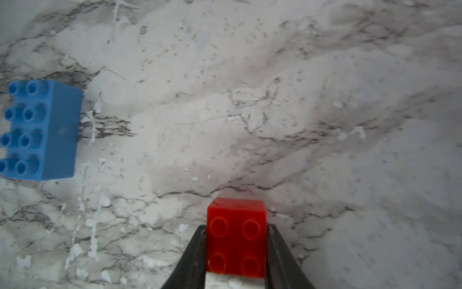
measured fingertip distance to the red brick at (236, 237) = 1.5 cm
